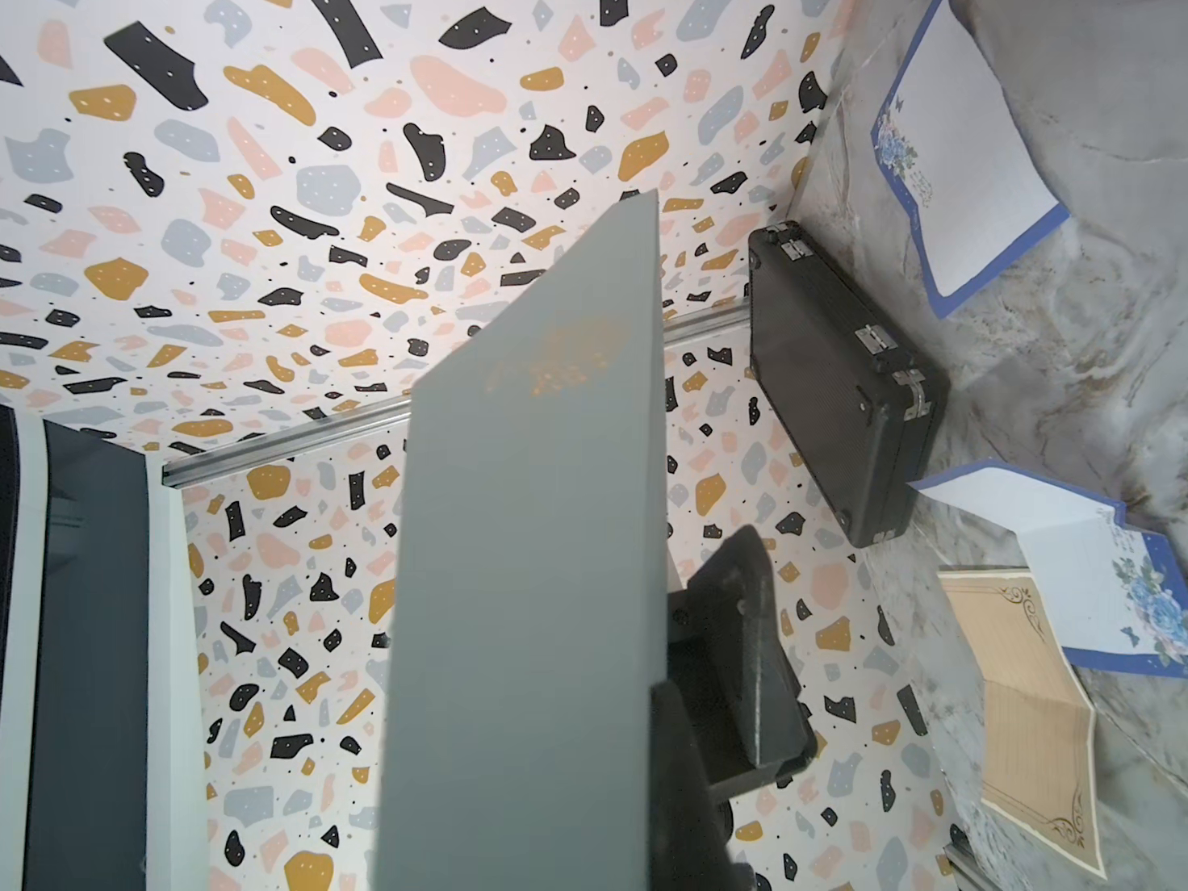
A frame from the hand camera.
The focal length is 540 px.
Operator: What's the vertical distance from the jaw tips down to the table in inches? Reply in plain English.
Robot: I'd estimate 11.0 in.
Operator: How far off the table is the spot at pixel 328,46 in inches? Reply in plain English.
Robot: Its height is 15.6 in.
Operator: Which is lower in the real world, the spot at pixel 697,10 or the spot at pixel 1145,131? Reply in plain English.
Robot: It's the spot at pixel 1145,131.
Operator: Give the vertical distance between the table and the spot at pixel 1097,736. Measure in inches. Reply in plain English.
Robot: Its height is 0.0 in.
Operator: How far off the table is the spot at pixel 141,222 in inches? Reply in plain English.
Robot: Its height is 24.0 in.
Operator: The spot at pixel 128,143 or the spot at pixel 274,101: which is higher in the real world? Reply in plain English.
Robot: It's the spot at pixel 128,143.
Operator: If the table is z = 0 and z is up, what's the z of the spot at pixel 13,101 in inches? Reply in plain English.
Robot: Its height is 23.3 in.
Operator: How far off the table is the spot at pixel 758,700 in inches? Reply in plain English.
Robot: Its height is 9.8 in.
